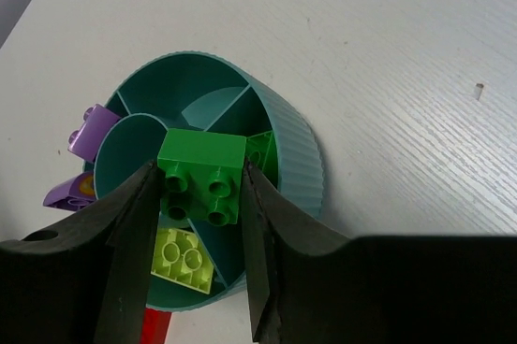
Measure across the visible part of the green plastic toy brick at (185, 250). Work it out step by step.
Actual size ≈ 3.1 cm
Endpoints: (179, 284), (189, 232)
Size in pixels = √((189 − 179)² + (284 − 232)²) = 53 px
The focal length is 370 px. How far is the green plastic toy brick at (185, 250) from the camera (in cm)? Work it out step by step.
Distance = focal length × actual size / size in pixels = 370 × 3.1 / 53 = 21.6 cm
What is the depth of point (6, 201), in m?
0.48
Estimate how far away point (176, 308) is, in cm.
19.1
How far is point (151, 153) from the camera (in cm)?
23.2
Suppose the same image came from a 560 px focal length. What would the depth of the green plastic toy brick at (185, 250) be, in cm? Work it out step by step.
Distance = focal length × actual size / size in pixels = 560 × 3.1 / 53 = 32.8 cm
